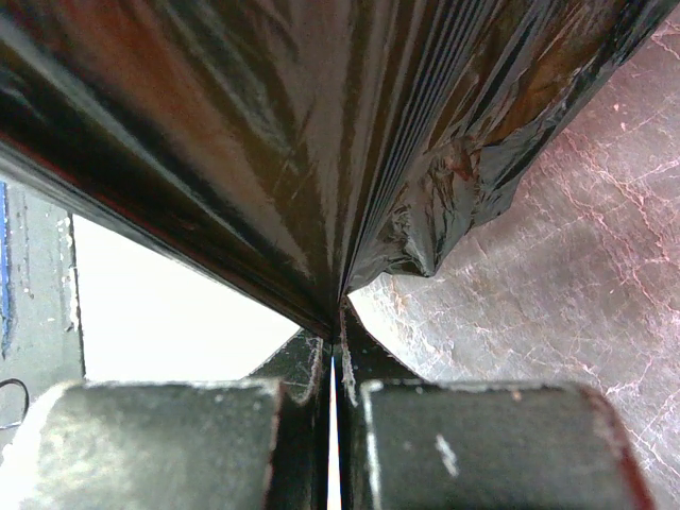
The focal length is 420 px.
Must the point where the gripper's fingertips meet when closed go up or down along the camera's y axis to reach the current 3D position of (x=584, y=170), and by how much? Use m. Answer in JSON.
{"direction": "up", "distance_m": 0.061}

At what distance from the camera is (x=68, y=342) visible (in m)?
0.278

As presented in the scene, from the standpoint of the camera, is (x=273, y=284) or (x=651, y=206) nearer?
(x=273, y=284)

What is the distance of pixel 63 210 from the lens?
30.0cm

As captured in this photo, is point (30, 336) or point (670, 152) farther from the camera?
point (30, 336)

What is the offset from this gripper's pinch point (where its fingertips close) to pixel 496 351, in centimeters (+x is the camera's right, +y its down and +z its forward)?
(8.0, 2.9, 5.5)

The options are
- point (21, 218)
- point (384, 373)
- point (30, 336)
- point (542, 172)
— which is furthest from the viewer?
point (21, 218)

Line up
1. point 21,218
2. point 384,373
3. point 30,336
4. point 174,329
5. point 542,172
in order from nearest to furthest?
point 384,373
point 542,172
point 174,329
point 30,336
point 21,218

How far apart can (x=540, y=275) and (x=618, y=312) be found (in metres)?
0.038

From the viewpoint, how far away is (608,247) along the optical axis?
198 mm

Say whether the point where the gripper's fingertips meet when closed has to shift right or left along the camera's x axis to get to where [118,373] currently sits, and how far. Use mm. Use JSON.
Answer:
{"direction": "left", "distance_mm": 138}

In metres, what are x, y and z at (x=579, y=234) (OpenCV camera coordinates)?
(0.119, -0.011, 0.203)

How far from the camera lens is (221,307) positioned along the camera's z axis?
25.1cm

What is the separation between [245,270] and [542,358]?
0.547ft

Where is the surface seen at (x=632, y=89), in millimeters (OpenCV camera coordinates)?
(148, -84, 207)

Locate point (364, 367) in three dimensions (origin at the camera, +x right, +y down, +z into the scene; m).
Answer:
(0.005, 0.023, 0.085)

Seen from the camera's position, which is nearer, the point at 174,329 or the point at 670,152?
the point at 670,152

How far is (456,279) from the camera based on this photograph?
0.216 metres

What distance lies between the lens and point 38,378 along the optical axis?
0.915ft

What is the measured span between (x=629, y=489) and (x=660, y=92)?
24.3 centimetres

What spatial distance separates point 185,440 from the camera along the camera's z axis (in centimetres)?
3.1

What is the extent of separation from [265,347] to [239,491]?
216 millimetres

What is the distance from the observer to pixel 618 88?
209 mm

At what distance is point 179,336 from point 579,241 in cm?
23.0

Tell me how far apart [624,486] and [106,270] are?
307mm

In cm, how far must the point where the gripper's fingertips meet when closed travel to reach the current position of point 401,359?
8.4

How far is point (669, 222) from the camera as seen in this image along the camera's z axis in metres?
0.193
